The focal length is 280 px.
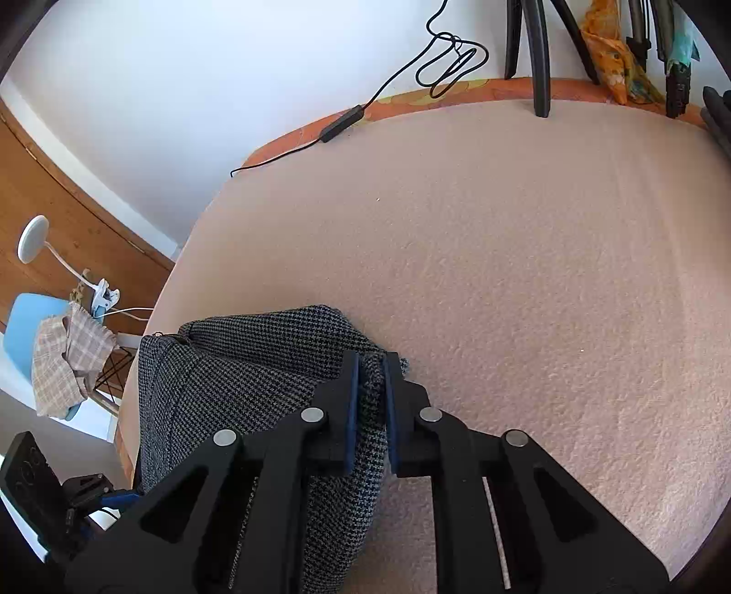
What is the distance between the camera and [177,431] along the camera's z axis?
11.8 cm

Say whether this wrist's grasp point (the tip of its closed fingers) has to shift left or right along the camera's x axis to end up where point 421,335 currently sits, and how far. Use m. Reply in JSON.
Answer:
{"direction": "right", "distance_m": 0.028}

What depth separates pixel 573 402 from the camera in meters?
0.092

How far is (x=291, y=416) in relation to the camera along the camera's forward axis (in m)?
0.075

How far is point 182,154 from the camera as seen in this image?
23.62 inches

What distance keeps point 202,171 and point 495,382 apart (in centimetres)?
85.1

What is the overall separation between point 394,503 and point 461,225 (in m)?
0.161

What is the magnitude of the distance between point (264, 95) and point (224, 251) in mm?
297

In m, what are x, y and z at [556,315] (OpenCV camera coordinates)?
(0.093, 0.011, 0.114)

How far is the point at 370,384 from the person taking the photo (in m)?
0.105

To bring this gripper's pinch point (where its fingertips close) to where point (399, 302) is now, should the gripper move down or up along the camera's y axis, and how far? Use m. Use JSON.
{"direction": "up", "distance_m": 0.030}

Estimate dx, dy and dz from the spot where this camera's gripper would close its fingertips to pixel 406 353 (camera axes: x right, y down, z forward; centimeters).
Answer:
(2.0, -0.4, 1.5)

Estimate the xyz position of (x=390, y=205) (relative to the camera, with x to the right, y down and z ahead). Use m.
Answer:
(0.018, -0.064, 0.204)

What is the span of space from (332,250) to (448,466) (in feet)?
0.579

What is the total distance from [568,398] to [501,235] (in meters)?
0.097

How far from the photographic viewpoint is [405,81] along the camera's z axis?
293mm

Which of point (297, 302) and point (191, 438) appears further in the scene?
point (297, 302)

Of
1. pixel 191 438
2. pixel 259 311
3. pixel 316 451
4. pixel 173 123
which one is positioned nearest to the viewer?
pixel 316 451

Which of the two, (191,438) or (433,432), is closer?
(433,432)

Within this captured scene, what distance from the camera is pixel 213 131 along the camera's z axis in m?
0.493

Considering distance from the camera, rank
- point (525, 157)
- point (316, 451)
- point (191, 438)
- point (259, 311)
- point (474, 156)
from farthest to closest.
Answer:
point (259, 311), point (474, 156), point (525, 157), point (191, 438), point (316, 451)

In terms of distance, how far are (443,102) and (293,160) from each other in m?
0.208

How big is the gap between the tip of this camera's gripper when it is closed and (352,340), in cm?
2.1

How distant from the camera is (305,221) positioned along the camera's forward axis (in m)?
0.248

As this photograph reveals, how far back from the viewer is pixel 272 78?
1.118 ft

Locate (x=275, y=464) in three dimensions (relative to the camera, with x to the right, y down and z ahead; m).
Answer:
(-0.022, 0.042, 0.056)
